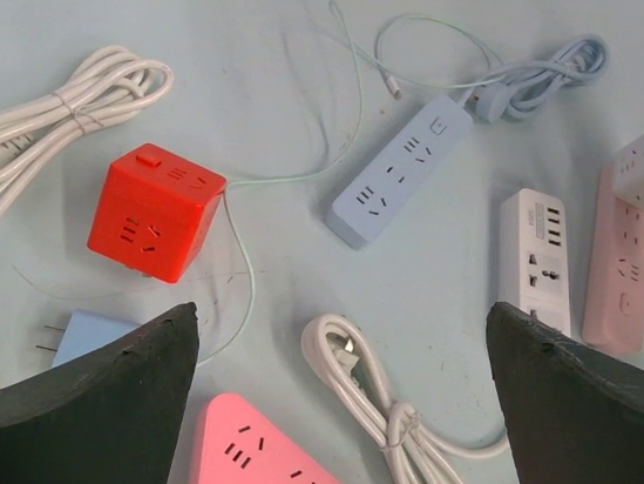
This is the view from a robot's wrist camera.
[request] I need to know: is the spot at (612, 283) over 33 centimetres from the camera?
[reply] yes
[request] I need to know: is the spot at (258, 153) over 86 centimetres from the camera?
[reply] no
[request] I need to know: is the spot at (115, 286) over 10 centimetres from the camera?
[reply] yes
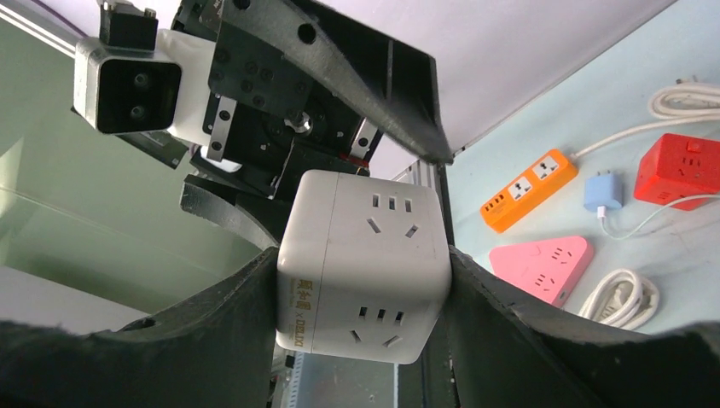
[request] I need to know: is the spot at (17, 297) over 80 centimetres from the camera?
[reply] yes
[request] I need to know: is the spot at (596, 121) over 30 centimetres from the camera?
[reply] yes
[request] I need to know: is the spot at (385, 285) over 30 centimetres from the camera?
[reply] no
